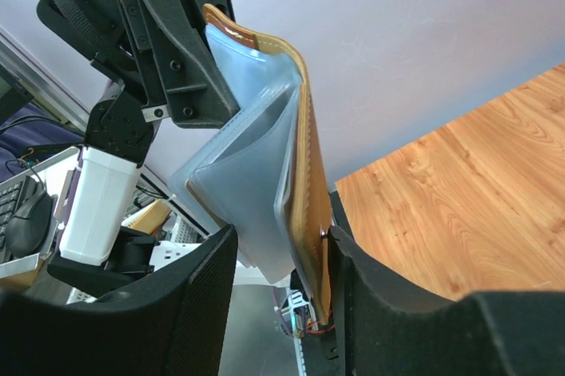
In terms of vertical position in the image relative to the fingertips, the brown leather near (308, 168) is further up.
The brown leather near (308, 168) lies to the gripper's right.
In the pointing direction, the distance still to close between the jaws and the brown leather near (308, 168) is 7 mm.
